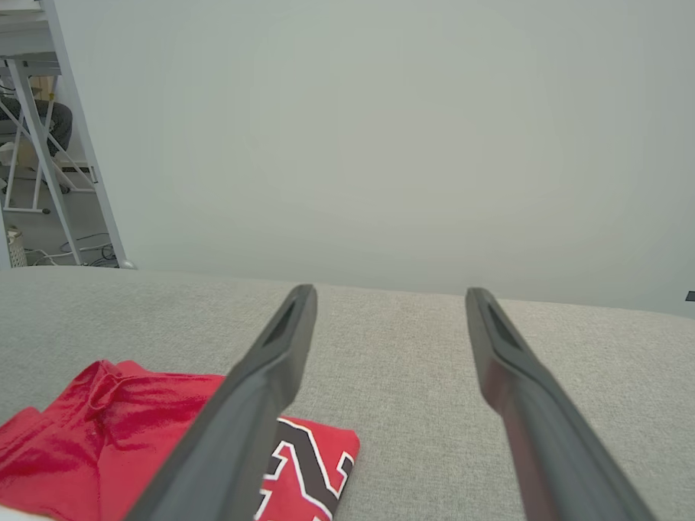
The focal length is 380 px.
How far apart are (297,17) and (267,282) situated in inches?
16.23

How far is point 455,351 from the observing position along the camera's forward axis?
1.163ft

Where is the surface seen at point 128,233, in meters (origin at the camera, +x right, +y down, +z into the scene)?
(-0.485, -0.060, 0.864)

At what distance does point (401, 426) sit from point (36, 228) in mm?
2343

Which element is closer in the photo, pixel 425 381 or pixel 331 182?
pixel 425 381

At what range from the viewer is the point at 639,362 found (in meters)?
0.335

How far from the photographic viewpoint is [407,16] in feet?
1.776

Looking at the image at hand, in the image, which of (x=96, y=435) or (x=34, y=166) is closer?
(x=96, y=435)

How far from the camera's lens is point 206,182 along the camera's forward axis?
75.2 centimetres

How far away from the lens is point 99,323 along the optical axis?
419mm

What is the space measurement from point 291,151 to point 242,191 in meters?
0.134

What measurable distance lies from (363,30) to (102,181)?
2.041 feet

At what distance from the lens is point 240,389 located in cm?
7.5

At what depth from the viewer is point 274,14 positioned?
0.589 m

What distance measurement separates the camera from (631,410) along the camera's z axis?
11.00 inches

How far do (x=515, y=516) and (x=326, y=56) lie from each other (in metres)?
0.626

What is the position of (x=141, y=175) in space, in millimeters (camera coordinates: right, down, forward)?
(-416, -172, 785)

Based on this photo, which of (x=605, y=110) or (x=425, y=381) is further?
(x=605, y=110)

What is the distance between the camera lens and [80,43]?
2.283 feet

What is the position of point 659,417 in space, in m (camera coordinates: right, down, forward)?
(0.247, 0.125, 0.272)

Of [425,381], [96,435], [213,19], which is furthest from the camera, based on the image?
[213,19]

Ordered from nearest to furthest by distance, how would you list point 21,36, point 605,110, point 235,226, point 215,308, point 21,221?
point 215,308 < point 605,110 < point 235,226 < point 21,36 < point 21,221

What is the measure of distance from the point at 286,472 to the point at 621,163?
0.626 metres
